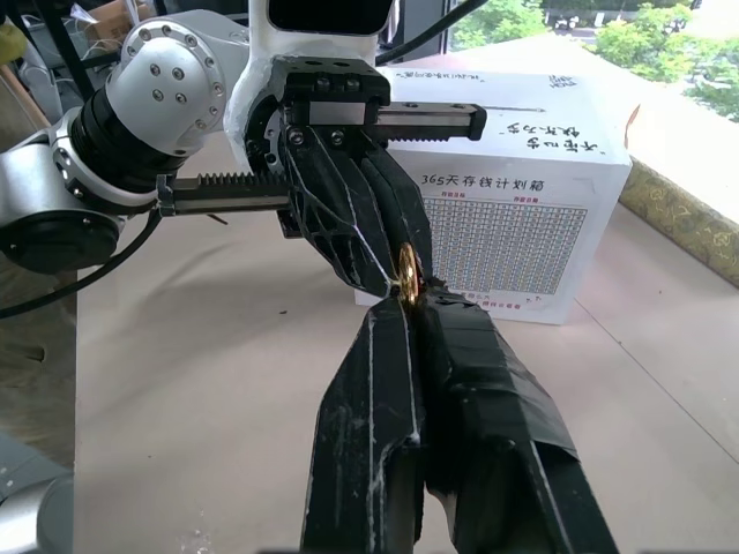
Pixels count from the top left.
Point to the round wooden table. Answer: I don't see any round wooden table in this image.
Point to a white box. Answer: x=508, y=219
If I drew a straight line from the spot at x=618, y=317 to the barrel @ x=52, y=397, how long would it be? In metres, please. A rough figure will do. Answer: I can't see the barrel here.
